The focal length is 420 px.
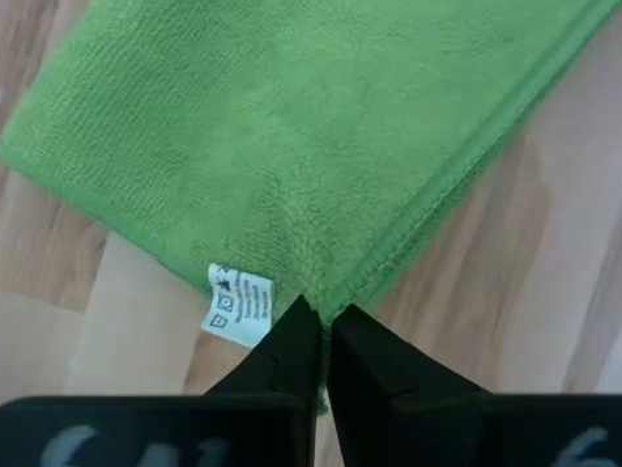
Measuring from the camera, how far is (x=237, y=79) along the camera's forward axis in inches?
5.76

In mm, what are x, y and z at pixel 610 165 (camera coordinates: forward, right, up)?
(159, 107, 24)

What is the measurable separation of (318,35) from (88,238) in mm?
111

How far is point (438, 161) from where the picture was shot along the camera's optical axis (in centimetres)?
14.6

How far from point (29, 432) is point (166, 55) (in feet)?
0.446

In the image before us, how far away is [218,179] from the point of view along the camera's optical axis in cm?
14.5

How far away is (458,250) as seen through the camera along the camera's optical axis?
0.514 feet

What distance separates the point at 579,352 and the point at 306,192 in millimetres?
115

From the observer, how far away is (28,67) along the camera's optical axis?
0.491 ft

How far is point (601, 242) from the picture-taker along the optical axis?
159mm

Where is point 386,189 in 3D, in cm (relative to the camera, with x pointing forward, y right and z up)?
(14.4, 2.5, 1.5)

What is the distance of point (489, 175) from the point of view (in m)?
0.157

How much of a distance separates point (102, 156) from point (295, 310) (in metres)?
0.095

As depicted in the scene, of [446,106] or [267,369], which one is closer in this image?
[267,369]

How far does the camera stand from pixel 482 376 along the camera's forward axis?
0.158 meters

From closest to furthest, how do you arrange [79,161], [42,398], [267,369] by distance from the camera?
[42,398] < [267,369] < [79,161]

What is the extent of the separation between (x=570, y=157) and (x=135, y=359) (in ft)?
0.572

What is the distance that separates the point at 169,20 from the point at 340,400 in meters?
0.131

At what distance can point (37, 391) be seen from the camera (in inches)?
5.93

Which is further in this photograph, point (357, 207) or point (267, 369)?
point (357, 207)

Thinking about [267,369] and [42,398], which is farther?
[267,369]

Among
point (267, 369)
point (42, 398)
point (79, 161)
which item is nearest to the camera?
point (42, 398)

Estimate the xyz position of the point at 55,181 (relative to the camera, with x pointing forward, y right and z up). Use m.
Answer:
(0.140, -0.089, 0.018)
